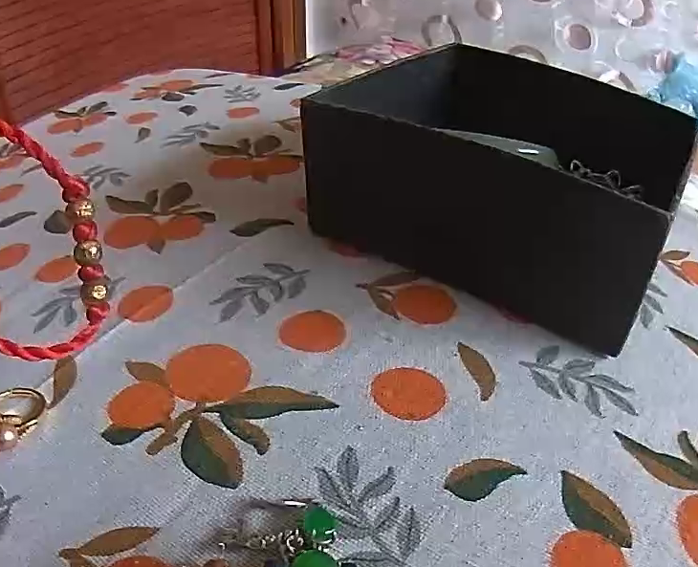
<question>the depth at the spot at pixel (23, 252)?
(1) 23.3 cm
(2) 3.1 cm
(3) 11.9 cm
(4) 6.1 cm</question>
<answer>(1) 23.3 cm</answer>
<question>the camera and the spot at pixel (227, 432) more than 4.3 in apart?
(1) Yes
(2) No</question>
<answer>(1) Yes</answer>
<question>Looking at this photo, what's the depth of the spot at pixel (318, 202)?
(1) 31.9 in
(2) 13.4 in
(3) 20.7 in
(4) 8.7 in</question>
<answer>(4) 8.7 in</answer>
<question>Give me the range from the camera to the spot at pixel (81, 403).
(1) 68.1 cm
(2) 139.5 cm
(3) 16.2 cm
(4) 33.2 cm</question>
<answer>(3) 16.2 cm</answer>
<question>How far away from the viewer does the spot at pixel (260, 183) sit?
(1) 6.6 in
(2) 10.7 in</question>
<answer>(2) 10.7 in</answer>
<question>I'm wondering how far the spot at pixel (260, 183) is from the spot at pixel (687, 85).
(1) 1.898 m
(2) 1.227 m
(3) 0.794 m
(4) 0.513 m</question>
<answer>(1) 1.898 m</answer>
